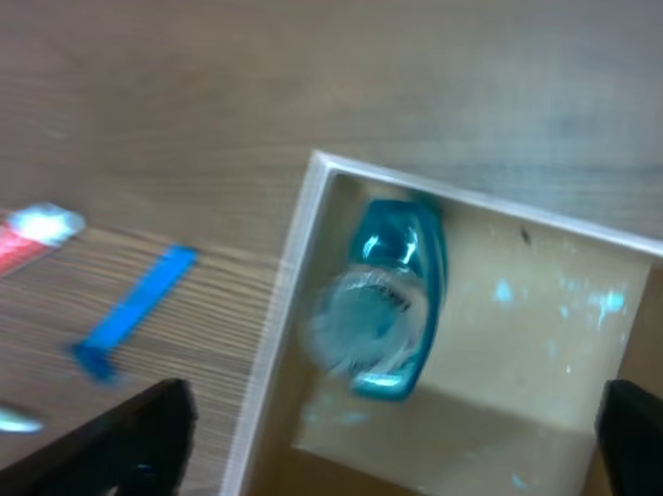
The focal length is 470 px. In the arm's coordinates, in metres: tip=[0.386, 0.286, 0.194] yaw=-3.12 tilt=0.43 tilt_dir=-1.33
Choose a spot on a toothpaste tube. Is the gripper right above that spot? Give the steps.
Toothpaste tube: at (38, 228)
Spot straight below the gripper: (407, 341)
Gap right in the picture ≈ -0.262 m
Gap up in the picture ≈ 0.038 m
Picture right, in the arm's axes = (cos(yaw), sin(yaw)) = (cos(-3.12), sin(-3.12)) = (-1.000, -0.022)
Picture up, in the arm's axes = (-sin(yaw), cos(yaw)) = (0.022, -1.000)
Move = gap right · picture right + gap up · picture up = -0.262 · (-1.000, -0.022) + 0.038 · (0.022, -1.000) = (0.263, -0.032) m
Goal = tip + move = (0.386, 0.286) + (0.263, -0.032) = (0.649, 0.254) m
Length of the move = √(0.263² + (-0.032)²) = 0.265 m
Lined up (within 0.02 m)? 0.265 ≥ 0.02, so no
